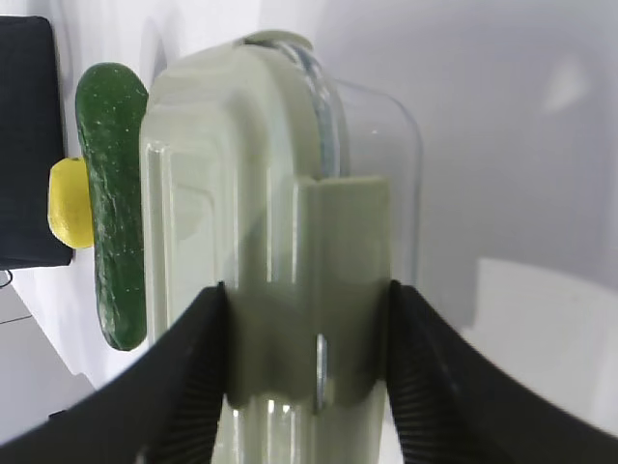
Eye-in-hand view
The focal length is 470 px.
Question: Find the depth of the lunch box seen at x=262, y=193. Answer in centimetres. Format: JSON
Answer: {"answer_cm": 9.4}

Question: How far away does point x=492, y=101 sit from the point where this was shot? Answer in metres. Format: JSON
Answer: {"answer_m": 0.130}

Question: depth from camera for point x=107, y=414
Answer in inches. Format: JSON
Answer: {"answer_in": 2.6}

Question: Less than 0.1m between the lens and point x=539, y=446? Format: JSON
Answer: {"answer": true}

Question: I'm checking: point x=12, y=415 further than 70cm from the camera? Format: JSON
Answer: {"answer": true}

